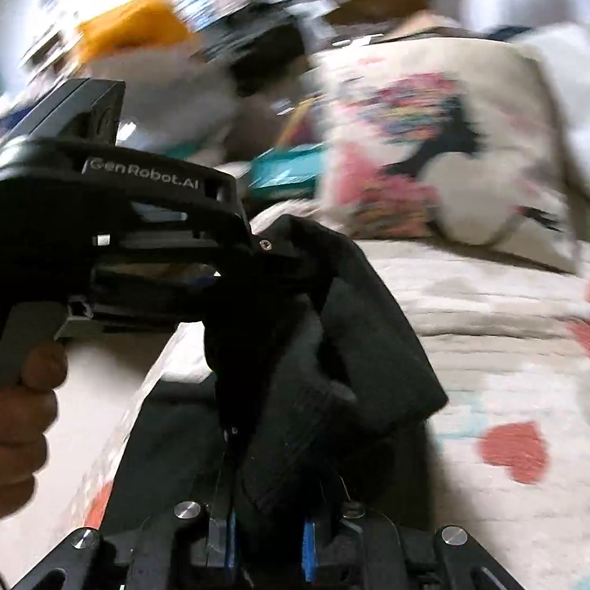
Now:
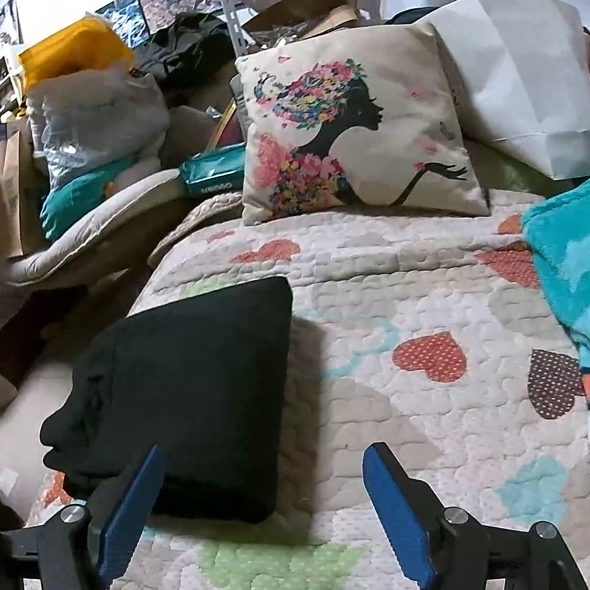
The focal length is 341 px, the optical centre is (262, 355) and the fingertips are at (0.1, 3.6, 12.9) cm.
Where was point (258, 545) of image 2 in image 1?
out of view
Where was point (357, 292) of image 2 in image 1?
[445, 355]
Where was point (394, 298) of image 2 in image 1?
[483, 369]
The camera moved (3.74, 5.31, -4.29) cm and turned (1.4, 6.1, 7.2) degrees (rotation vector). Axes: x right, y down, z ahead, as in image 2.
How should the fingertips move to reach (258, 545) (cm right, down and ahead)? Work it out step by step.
In image 1: out of view, so can't triangulate
Depth by eye ≈ 18.6 cm
Right of the camera ≈ -0.3 cm
Down from the camera ≈ 11.7 cm
From the fingertips = (right, down, depth) - fingertips = (-0.3, 11.7, 18.6) - (0.1, 3.6, 12.9) = (-0.4, 8.1, 5.7) cm
Would closing now pinch that exact spot? no
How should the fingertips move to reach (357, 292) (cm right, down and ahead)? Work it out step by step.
In image 1: (445, 355)
Lens distortion: noticeable, but triangulation still works here
Without the rotation = (445, 355) rotated by (-1.4, -6.1, -7.2) degrees = (400, 344)
Shift in y = 344 - 292 = 52 px
Pixels from centre = 344 - 355 = -11 px
Depth = (focal length * move down - pixels from centre * move ahead) / shift = (341 * 5.31 - (-11) * (-4.29)) / 52 = (1810.71 - 47.19) / 52 = 1763.52 / 52 = 33.9 cm
Right of the camera ≈ 9.8 cm
Down from the camera ≈ -6.5 cm
From the fingertips = (right, down, depth) - fingertips = (9.8, -6.5, 33.9) - (0.1, 3.6, 12.9) = (9.7, -10.1, 21.0) cm
Would closing now pinch that exact spot? no
